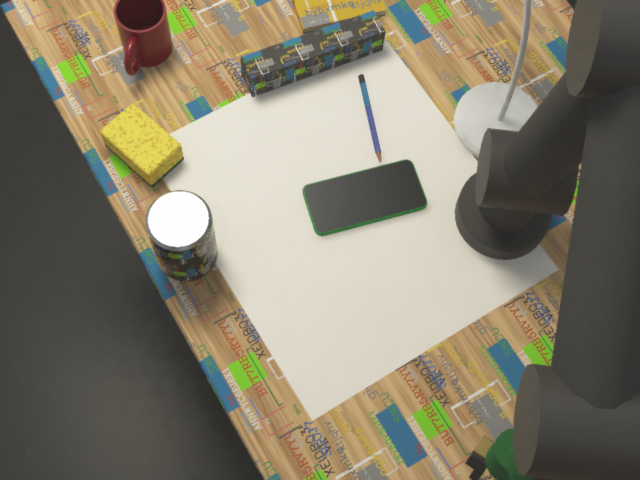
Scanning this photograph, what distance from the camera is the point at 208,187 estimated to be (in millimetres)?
1176

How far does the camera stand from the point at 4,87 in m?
2.12

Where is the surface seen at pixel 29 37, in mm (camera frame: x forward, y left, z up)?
(1248, 387, 270)

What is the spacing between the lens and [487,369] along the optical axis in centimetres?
110.3

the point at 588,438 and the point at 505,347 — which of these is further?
the point at 505,347

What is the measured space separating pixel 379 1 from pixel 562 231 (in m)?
0.40

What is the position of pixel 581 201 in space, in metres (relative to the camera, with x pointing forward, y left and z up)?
(0.697, -0.194, 0.029)

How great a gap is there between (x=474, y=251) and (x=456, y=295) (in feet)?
0.21

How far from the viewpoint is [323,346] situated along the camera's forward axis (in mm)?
1105

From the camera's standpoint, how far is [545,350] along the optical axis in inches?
43.88

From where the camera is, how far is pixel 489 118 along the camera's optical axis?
1.21 meters

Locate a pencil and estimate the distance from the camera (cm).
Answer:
(370, 117), 121.4 cm

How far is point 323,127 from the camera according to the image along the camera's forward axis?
1.21 metres

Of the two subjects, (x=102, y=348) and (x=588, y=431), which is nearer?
(x=588, y=431)

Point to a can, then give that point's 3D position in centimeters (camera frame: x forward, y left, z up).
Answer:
(182, 235), at (103.2, 15.1, 0.5)

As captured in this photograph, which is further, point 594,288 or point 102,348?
point 102,348

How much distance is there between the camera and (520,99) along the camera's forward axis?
122.1 cm

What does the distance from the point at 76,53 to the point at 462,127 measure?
0.52 metres

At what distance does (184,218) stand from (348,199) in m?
0.23
